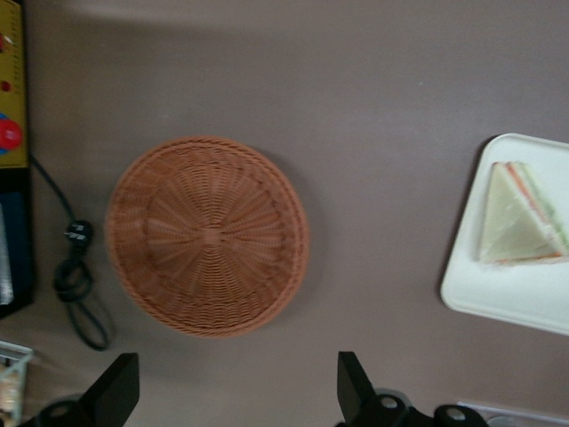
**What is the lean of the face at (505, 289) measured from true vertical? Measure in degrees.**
90 degrees.

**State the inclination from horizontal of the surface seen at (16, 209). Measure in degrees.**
83 degrees.

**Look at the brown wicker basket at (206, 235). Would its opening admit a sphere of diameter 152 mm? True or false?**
True.

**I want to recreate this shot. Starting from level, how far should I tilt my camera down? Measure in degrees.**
79 degrees.

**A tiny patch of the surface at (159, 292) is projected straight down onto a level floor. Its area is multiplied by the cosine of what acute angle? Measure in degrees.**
55 degrees.

